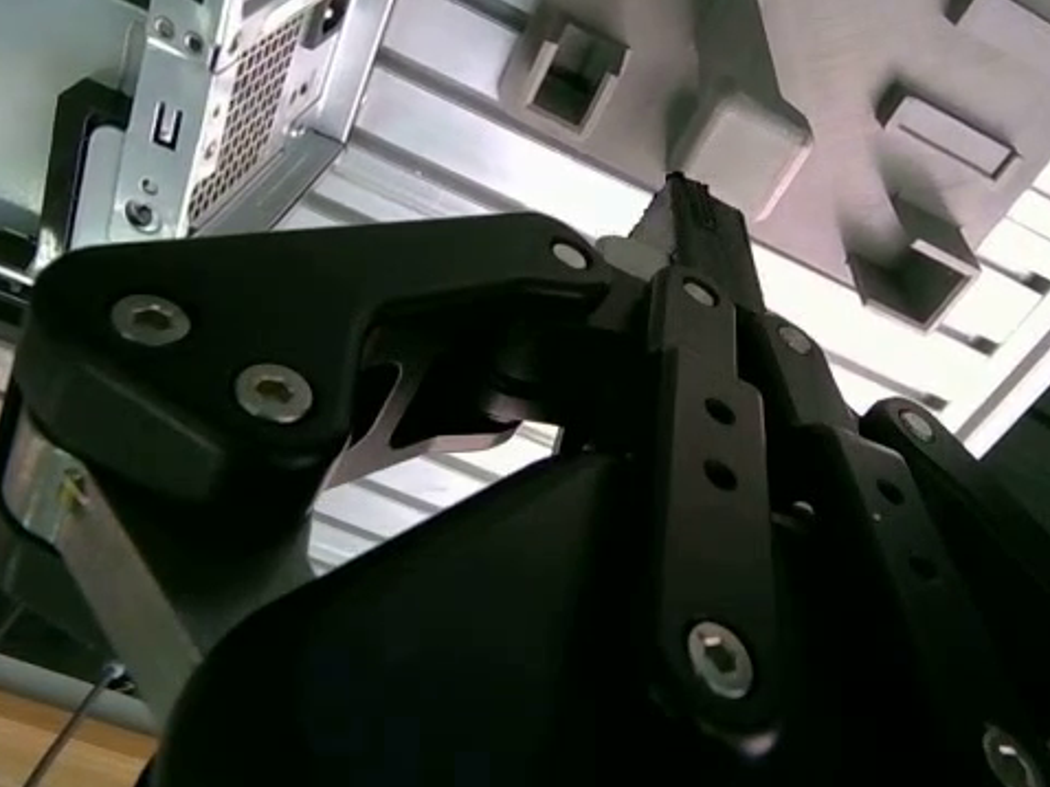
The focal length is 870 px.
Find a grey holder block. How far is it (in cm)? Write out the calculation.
Location: (917, 289)
Endpoints: (879, 308), (948, 223)
Size in pixels = √((948 - 879)² + (308 - 223)²) = 109 px
Real size ≈ 4.7 cm
Depth = focal length · real size / size in pixels = 870 · 4.7 / 109 = 37.5 cm
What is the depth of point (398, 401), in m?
0.10
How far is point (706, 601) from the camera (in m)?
0.07
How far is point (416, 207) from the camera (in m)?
0.40
